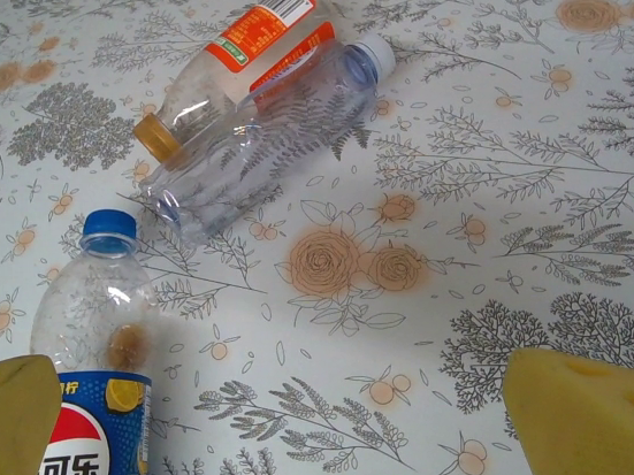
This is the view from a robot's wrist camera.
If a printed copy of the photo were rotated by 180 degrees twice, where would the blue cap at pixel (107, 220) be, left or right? Left.
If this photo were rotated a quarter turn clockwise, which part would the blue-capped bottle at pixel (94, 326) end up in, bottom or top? Top.
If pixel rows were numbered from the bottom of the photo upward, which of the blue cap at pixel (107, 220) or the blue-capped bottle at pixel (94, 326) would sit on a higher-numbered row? The blue cap.
